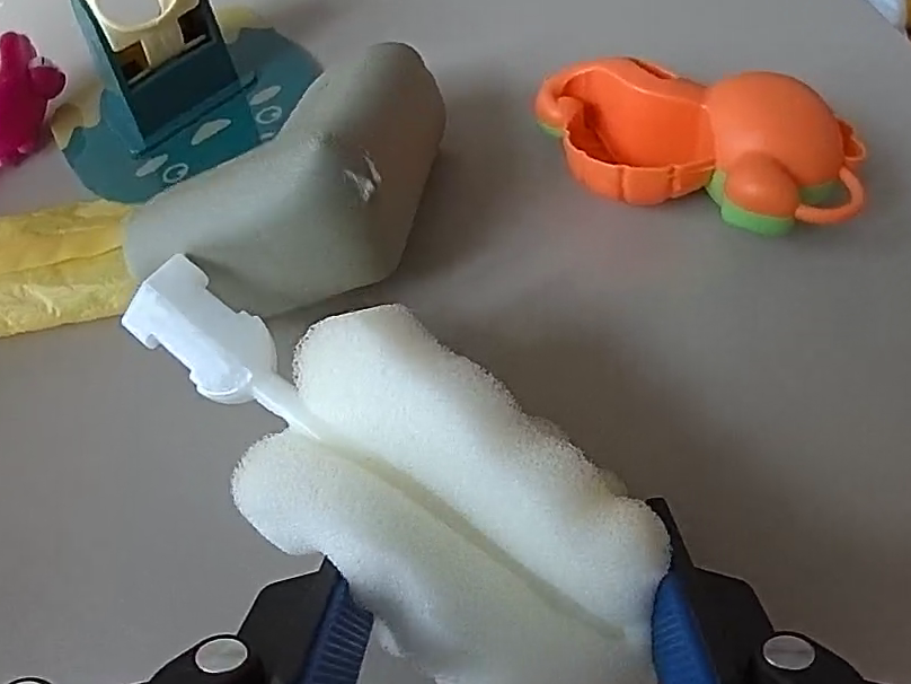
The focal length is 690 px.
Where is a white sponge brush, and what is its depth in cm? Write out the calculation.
Pixel: (503, 561)
Edges: (388, 630), (555, 431)
Size in pixels = √((555 − 388)² + (630 − 431)²) = 260 px
Physical size ≈ 4.0 cm
Distance from the camera = focal length × physical size / size in pixels = 690 × 4.0 / 260 = 10.6 cm
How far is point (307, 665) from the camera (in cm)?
7.7
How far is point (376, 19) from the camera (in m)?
0.202
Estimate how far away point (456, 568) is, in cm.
9.9
